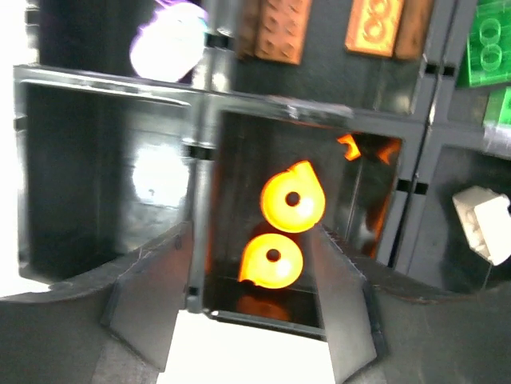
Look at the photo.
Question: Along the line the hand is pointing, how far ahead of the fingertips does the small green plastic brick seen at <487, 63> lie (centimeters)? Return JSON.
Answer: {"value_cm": 12.0}

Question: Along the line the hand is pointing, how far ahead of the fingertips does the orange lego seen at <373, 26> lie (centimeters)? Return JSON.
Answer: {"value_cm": 15.4}

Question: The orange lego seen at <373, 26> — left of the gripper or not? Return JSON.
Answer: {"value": false}

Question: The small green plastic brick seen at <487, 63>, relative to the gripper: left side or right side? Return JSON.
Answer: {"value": "right"}

